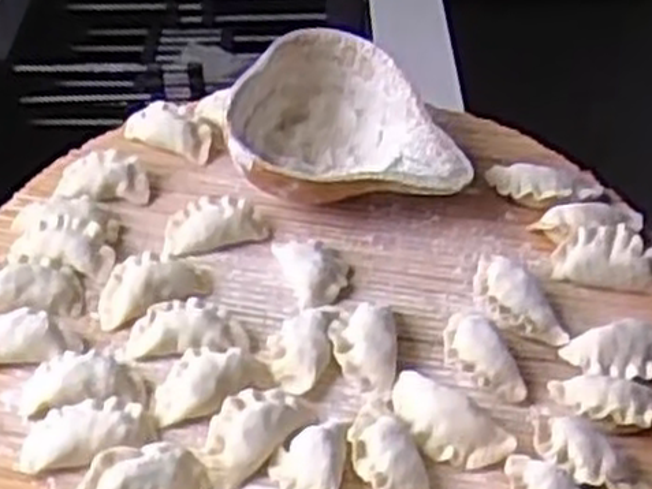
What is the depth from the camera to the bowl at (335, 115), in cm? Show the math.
Edge pixels: (230, 158), (469, 160)
Physical size parallel to the image plane ≈ 15.3 cm
Size in pixels = √((469 - 230)² + (160 - 158)²) = 239 px
Focal length ≈ 1030 px
Distance from the camera = focal length × physical size / size in pixels = 1030 × 15.3 / 239 = 65.9 cm
